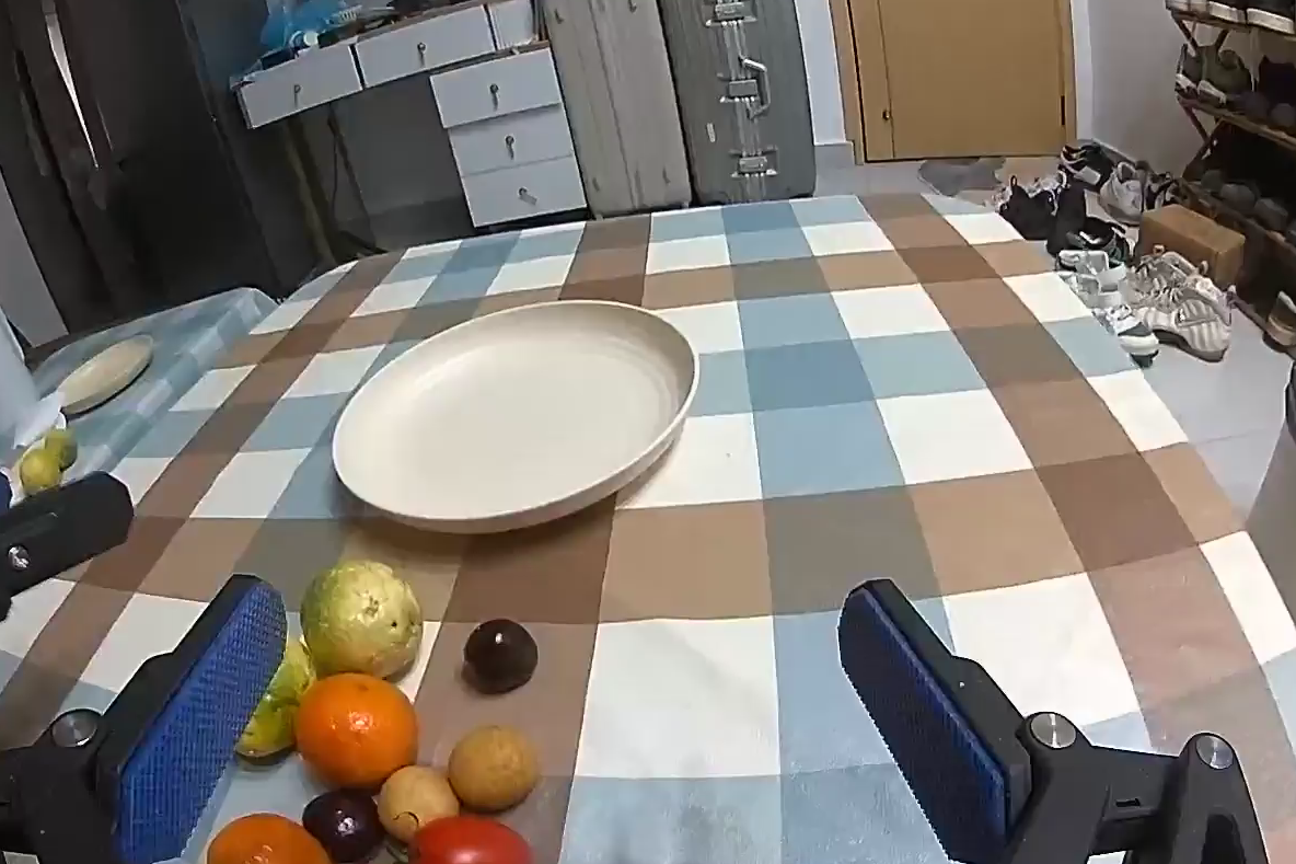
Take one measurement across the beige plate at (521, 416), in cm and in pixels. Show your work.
Real span ≈ 19.6 cm
Opposite edges: (335, 463), (696, 373)
Apparent span = √((696 - 335)² + (463 - 373)²) = 372 px
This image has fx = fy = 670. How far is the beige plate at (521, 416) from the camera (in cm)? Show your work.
Depth = focal length · real span / apparent span = 670 · 19.6 / 372 = 35.3 cm
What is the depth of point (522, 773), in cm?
18.3
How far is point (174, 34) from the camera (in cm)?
163.1
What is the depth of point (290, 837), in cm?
15.9
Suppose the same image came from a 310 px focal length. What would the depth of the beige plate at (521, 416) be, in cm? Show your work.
Depth = focal length · real span / apparent span = 310 · 19.6 / 372 = 16.3 cm
